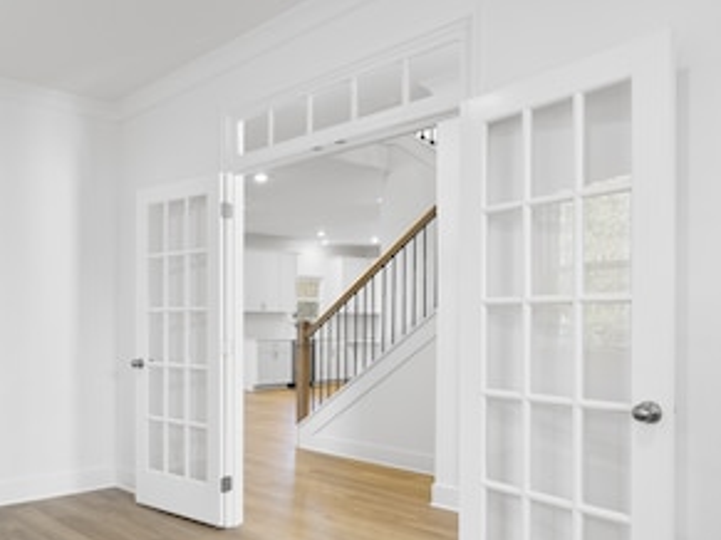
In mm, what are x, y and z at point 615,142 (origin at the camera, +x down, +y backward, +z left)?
(-399, -2414, -786)

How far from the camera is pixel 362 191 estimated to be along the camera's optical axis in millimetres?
8946

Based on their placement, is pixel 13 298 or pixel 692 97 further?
pixel 13 298

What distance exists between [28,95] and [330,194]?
5.20 m

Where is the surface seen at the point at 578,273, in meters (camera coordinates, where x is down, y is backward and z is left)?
(0.03, -2.36, -0.68)

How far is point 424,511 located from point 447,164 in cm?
221

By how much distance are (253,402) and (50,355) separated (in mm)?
5989

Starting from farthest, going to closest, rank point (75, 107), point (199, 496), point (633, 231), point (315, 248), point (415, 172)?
point (315, 248)
point (415, 172)
point (75, 107)
point (199, 496)
point (633, 231)

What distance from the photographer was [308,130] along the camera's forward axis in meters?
3.48

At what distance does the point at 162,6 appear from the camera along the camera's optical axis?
3.28m

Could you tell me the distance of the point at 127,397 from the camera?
14.4 ft

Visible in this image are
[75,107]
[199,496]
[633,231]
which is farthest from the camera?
[75,107]

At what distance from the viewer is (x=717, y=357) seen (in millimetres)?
2239

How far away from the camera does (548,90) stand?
249 cm

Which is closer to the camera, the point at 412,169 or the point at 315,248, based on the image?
the point at 412,169

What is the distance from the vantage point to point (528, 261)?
8.18 ft

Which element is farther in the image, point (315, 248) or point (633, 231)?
point (315, 248)

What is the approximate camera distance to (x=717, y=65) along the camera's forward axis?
2311mm

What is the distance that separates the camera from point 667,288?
2183 millimetres

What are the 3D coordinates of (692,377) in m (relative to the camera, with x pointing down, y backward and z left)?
(0.35, -2.27, -0.98)

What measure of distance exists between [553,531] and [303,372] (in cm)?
438

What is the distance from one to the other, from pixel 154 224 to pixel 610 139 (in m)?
2.77

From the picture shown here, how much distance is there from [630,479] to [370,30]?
216 centimetres
